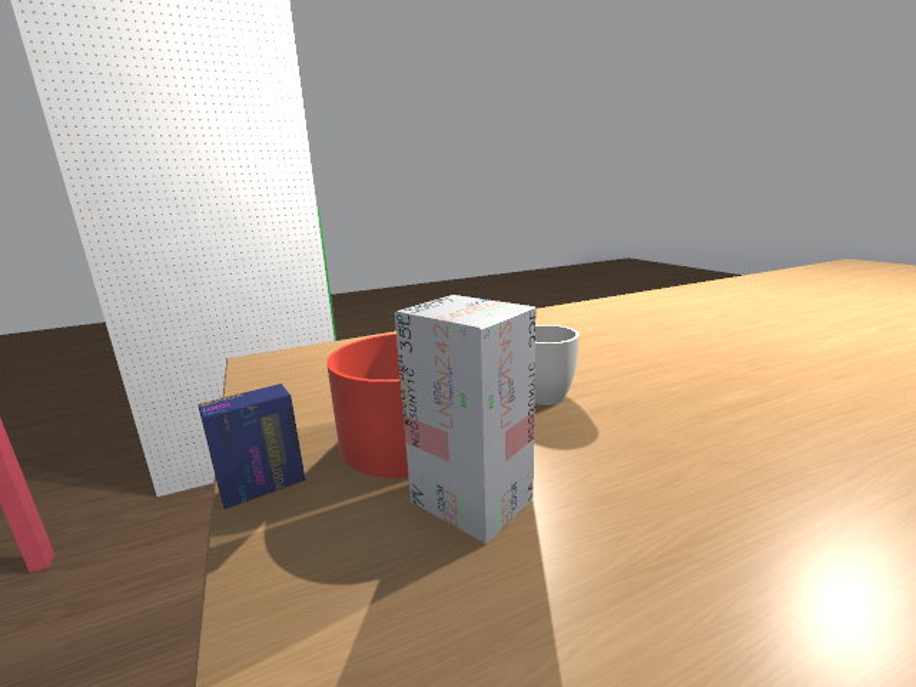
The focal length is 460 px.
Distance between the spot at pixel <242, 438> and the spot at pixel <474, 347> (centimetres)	19.0
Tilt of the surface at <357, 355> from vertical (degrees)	0
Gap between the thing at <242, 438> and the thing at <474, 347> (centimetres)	9.2
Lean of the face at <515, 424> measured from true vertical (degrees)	0
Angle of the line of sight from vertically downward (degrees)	72
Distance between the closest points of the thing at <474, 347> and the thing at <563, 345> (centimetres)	12.3
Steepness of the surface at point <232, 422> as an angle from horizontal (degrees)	90
